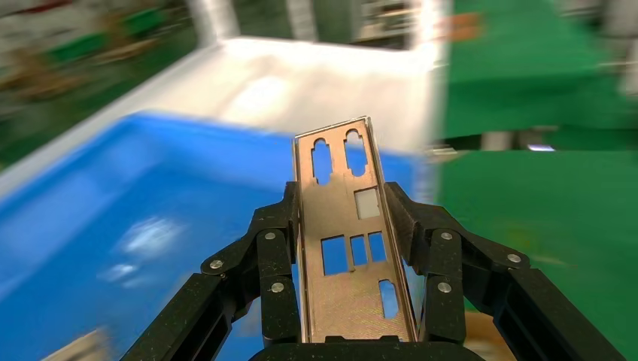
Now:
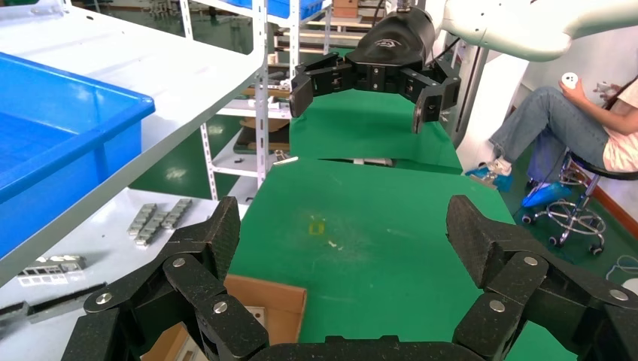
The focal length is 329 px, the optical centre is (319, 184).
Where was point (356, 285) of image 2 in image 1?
[608, 318]
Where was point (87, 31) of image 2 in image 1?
[257, 60]
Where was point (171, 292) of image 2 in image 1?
on the gripper
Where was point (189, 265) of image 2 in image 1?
on the gripper
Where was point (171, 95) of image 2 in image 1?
[378, 126]
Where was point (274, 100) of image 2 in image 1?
hidden
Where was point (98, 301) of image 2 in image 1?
on the gripper
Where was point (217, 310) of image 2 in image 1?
on the gripper
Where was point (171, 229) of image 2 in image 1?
hidden
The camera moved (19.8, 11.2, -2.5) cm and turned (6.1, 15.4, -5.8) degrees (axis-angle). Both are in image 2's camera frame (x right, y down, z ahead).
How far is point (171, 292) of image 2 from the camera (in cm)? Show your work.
Match in image 1: it moves with the camera, so can't triangulate
Depth by eye ~ 9.9 cm
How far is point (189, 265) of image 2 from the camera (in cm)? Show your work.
Match in image 1: it moves with the camera, so can't triangulate
Depth by eye ~ 10.4 cm
